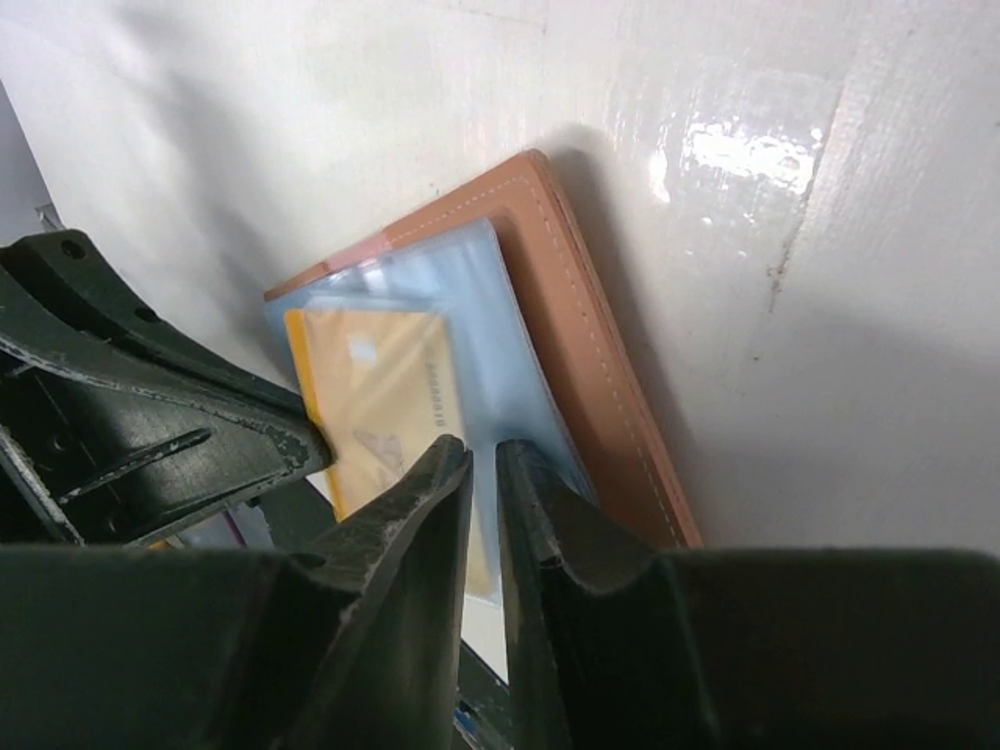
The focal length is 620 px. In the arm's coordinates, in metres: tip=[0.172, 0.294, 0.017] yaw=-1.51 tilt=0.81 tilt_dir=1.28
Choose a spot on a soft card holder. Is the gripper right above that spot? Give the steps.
Soft card holder: pixel (594, 346)
Going straight down, the gripper lands at: (487, 445)
Offset right in the image ≈ 0.026 m
Offset up in the image ≈ 0.041 m
Image right, in the arm's axes = (cos(yaw), sin(yaw)) = (cos(-1.51), sin(-1.51)) = (0.061, -0.998)
Image up, in the arm's axes = (-sin(yaw), cos(yaw)) = (0.998, 0.061)
Move = offset right × image right + offset up × image up = 0.026 × (0.061, -0.998) + 0.041 × (0.998, 0.061) = (0.043, -0.023) m
New position = tip + move = (0.172, 0.294) + (0.043, -0.023) = (0.215, 0.271) m
Distance to move = √(0.043² + (-0.023)²) = 0.049 m
Lined up (within 0.02 m)? 0.049 ≥ 0.02, so no
